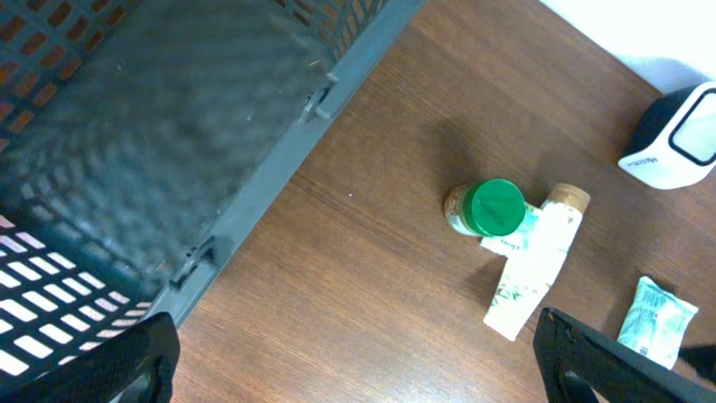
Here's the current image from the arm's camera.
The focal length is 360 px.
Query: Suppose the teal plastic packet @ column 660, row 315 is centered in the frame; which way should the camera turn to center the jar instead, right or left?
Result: left
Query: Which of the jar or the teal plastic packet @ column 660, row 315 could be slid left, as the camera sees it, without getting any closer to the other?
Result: the jar
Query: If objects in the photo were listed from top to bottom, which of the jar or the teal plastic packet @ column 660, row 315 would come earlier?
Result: the jar
